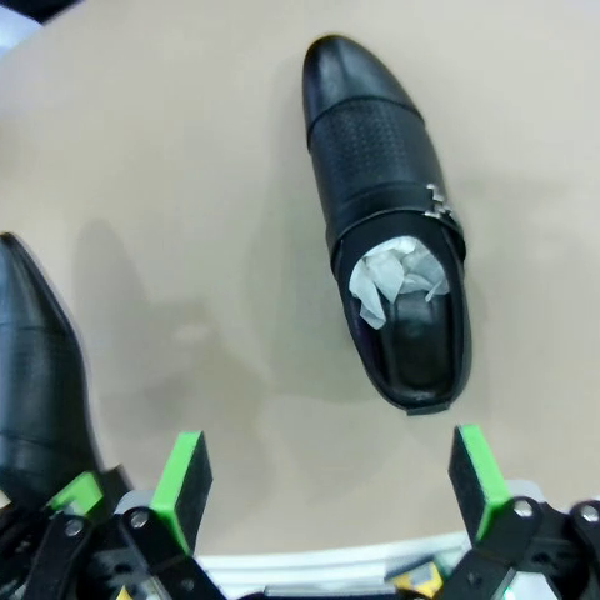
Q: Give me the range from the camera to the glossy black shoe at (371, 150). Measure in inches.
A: I'd estimate 10.6 in.
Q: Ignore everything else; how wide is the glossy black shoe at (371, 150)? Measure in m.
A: It measures about 0.074 m.
